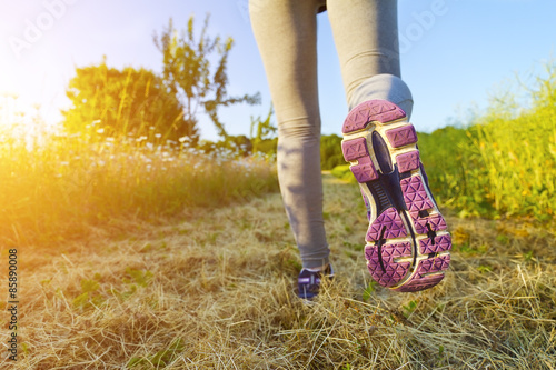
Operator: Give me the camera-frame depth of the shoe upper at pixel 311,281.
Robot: 92.8 centimetres
